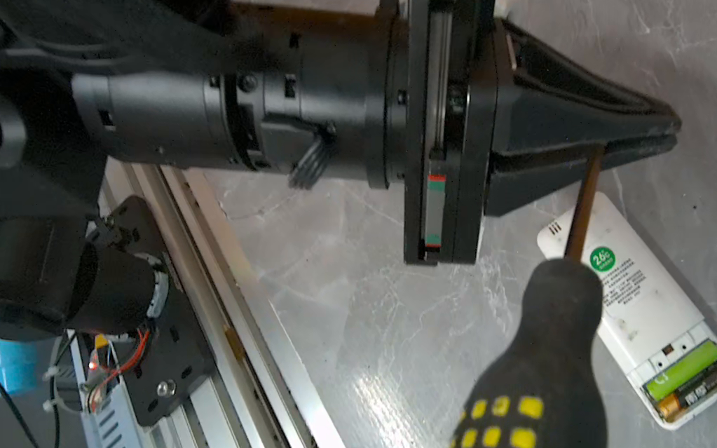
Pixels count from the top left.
1. How far back is the spot at pixel (x=660, y=72) relative to the white remote control seen at (x=639, y=303), as seen by the camera?
4.9cm
2. Are the camera and the spot at pixel (x=573, y=178) less than 20cm apart?
Yes
3. If I'm looking through this camera, how far away is the spot at pixel (x=192, y=299)?
44.3cm
4. Estimate depth: the black-and-yellow screwdriver seen at (x=527, y=441).
6.4cm
5. Tell me the distance between the camera and the spot at pixel (x=195, y=447).
39.5cm
6. Depth reading at the spot at pixel (x=357, y=370)?
34.5cm
